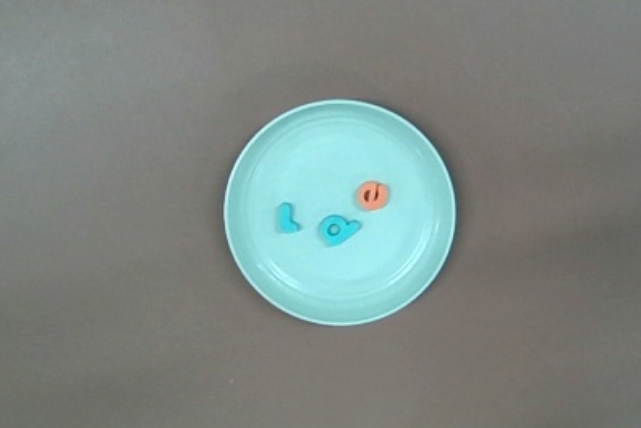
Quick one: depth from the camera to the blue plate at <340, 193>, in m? Somewhere near 0.557 m.
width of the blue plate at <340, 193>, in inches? About 7.8 in across.
